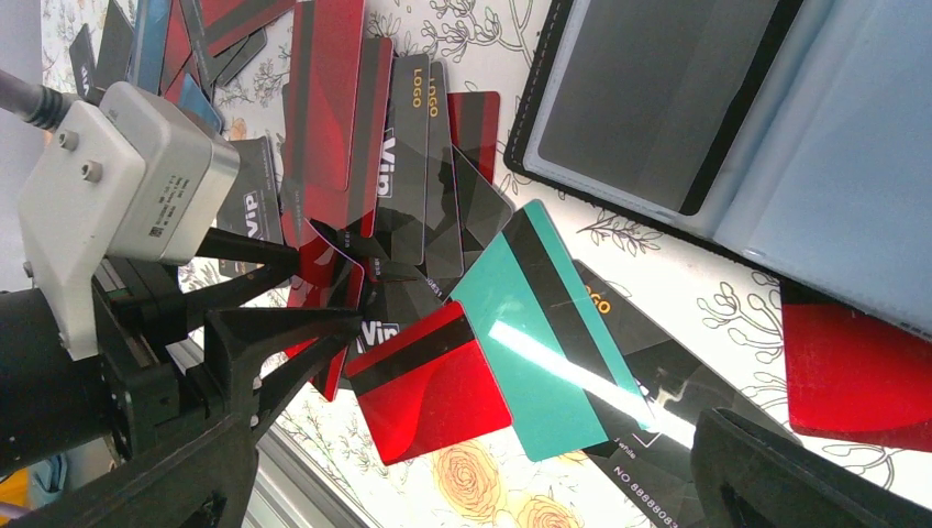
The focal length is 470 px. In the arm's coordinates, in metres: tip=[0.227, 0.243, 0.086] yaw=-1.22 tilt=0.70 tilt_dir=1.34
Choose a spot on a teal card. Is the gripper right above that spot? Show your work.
Teal card: at (550, 330)
Where the gripper would land: (613, 353)
Gap right in the picture ≈ -0.024 m
Gap up in the picture ≈ 0.005 m
Picture right, in the arm's axes = (cos(yaw), sin(yaw)) = (cos(-1.22), sin(-1.22)) = (0.344, -0.939)
Picture up, in the arm's axes = (-sin(yaw), cos(yaw)) = (0.939, 0.344)
Move = gap right · picture right + gap up · picture up = -0.024 · (0.344, -0.939) + 0.005 · (0.939, 0.344) = (-0.004, 0.024) m
New position = tip + move = (0.227, 0.243) + (-0.004, 0.024) = (0.223, 0.267) m
Distance to move = √((-0.004)² + 0.024²) = 0.024 m
Lined up (within 0.02 m)? 0.024 ≥ 0.02, so no
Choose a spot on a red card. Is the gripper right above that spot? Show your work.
Red card: at (429, 385)
Where the gripper would land: (613, 353)
Gap right in the picture ≈ -0.082 m
Gap up in the picture ≈ -0.026 m
Picture right, in the arm's axes = (cos(yaw), sin(yaw)) = (cos(-1.22), sin(-1.22)) = (0.344, -0.939)
Picture up, in the arm's axes = (-sin(yaw), cos(yaw)) = (0.939, 0.344)
Move = gap right · picture right + gap up · picture up = -0.082 · (0.344, -0.939) + (-0.026) · (0.939, 0.344) = (-0.053, 0.068) m
New position = tip + move = (0.227, 0.243) + (-0.053, 0.068) = (0.174, 0.311) m
Distance to move = √((-0.053)² + 0.068²) = 0.086 m
Lined up (within 0.02 m)? 0.086 ≥ 0.02, so no
